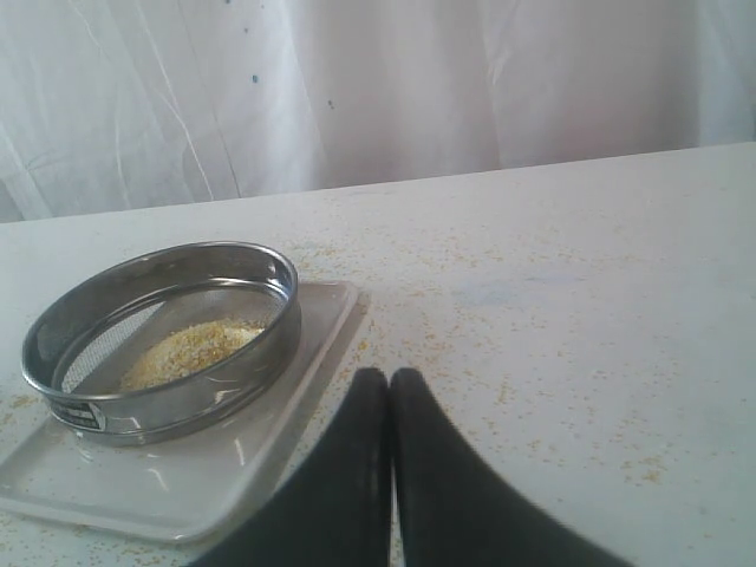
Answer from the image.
The left-right offset of the white tray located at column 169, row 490 with respect to the end effector is 4.9 in to the left.
The left-right offset of the sieve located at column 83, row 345 with respect to the end effector is 9.5 in to the left.
Looking through the wrist camera, the vertical separation between the gripper's forward line and the white tray is 7.1 in down.
